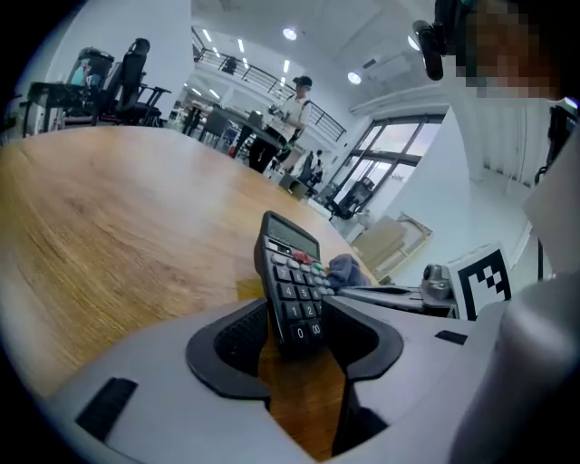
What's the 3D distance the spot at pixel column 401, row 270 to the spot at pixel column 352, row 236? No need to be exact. 3 feet.
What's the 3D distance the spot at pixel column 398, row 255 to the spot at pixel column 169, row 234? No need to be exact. 8 feet.
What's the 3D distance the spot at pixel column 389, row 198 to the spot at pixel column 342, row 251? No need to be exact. 11 feet.
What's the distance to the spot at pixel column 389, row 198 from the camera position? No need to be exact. 10 feet.
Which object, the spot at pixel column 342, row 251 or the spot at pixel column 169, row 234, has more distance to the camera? The spot at pixel column 342, row 251.
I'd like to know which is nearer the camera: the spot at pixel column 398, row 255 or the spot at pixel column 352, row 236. The spot at pixel column 398, row 255.
